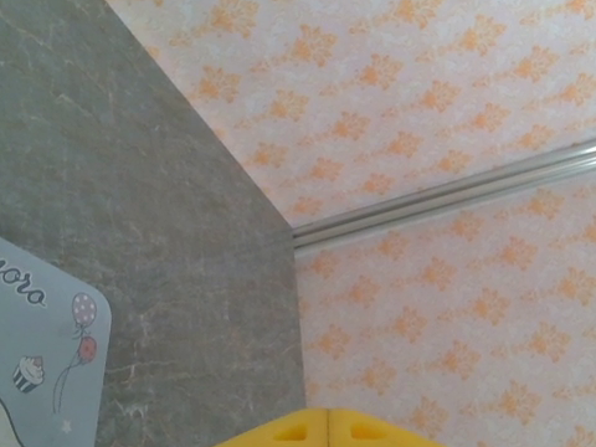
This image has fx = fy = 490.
Question: Estimate the extra distance from the camera to point 345,11 compared with the tin near 5,389. (Unit: cm)
Answer: Around 34.9 centimetres deeper.

Question: How far is point 457,9 from where the picture was taken in cm?
Answer: Maybe 54.7 centimetres.

Question: Please report the distance between the lens and point 324,8. (Unit: cm)
Answer: Close to 53.7 centimetres.

Question: Which is closer: point 575,255, point 270,45?
Answer: point 270,45

